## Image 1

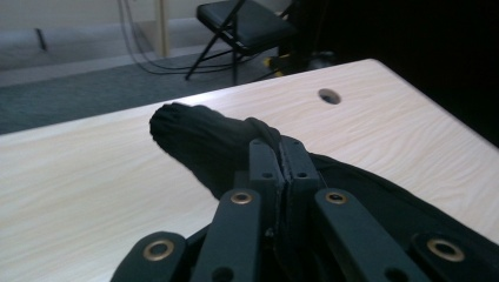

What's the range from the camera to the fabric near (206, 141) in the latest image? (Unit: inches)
4.8
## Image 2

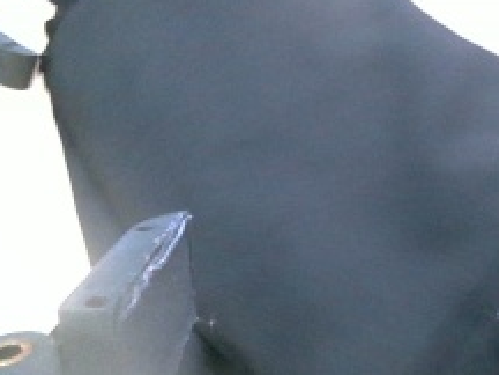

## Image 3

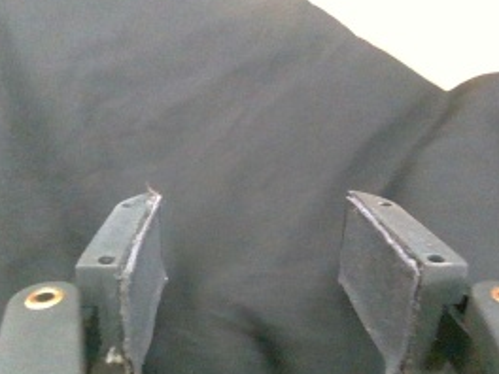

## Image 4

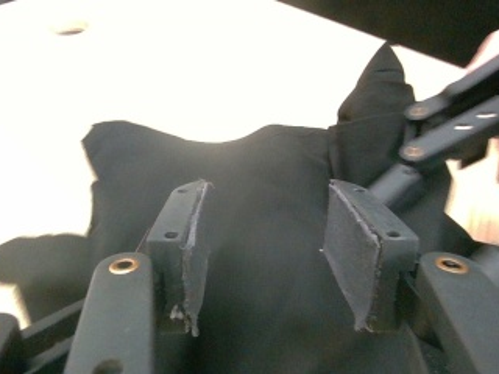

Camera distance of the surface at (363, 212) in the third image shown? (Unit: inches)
3.8
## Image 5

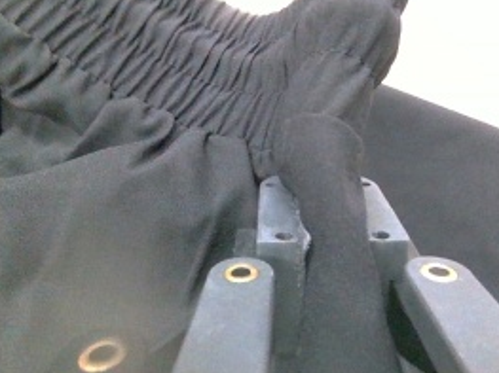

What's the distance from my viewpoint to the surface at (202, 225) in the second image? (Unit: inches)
7.2
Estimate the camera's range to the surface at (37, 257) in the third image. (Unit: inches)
5.5
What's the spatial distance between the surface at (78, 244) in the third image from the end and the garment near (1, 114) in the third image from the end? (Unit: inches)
2.8
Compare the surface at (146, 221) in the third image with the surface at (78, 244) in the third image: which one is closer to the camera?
surface at (146, 221) in the third image
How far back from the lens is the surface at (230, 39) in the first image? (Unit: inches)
43.1
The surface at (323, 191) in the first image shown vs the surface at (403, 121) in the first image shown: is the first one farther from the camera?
No.
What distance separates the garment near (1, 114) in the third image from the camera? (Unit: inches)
6.6
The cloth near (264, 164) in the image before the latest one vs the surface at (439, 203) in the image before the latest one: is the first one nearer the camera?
No.
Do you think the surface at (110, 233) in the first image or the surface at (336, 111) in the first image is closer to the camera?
surface at (110, 233) in the first image
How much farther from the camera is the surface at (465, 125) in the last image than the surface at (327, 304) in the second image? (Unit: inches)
2.5
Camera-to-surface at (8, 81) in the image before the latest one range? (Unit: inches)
11.4
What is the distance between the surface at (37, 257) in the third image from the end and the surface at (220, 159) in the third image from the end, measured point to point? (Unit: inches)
3.3
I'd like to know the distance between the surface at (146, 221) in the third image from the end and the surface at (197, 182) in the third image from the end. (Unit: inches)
3.4
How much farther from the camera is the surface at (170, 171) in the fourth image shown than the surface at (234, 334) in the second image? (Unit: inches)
3.1
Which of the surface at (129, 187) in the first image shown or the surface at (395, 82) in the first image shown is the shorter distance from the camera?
surface at (129, 187) in the first image shown
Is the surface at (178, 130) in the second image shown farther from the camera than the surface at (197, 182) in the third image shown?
Yes.
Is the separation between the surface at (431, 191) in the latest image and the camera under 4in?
No.
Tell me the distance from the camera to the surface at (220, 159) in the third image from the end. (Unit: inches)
7.1
